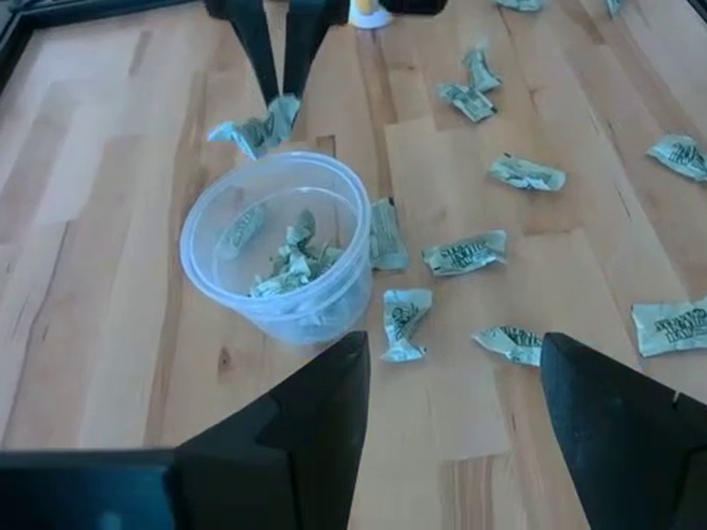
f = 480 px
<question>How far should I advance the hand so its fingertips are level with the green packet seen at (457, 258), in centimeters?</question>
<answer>21.7 cm.</answer>
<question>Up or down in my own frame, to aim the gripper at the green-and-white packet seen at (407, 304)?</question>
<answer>Down.</answer>
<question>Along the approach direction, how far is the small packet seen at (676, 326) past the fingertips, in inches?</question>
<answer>6.5 in.</answer>
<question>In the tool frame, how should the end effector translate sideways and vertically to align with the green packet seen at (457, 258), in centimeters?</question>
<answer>Right: 1.9 cm, then down: 5.0 cm.</answer>
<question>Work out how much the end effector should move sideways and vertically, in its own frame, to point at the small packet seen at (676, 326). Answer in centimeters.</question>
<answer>Right: 15.0 cm, then down: 7.6 cm.</answer>
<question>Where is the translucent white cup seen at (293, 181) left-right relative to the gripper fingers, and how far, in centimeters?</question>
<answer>Left: 8.6 cm.</answer>
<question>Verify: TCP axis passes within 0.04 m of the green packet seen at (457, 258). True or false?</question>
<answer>False.</answer>
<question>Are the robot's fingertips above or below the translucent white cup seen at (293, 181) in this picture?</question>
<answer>Below.</answer>
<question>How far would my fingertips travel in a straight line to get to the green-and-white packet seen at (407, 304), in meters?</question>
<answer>0.206 m.</answer>
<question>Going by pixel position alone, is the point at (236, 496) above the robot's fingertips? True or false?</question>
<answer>False.</answer>
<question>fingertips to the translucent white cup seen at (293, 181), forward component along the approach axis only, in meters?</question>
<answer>0.203 m.</answer>
